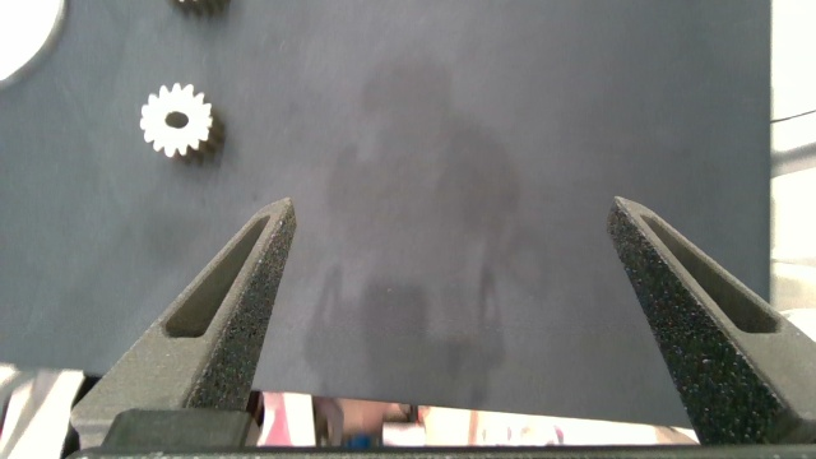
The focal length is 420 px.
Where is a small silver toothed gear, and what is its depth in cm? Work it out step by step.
Position in the image: (182, 126)
Edges: (150, 142), (211, 106)
Span in the image = √((211 − 150)² + (142 − 106)²) = 71 px
True span ≈ 4.1 cm
Distance = focal length × true span / span in the image = 420 × 4.1 / 71 = 24.3 cm
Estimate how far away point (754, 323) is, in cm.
8.2
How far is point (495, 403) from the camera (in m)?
0.274
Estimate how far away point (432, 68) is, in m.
0.291
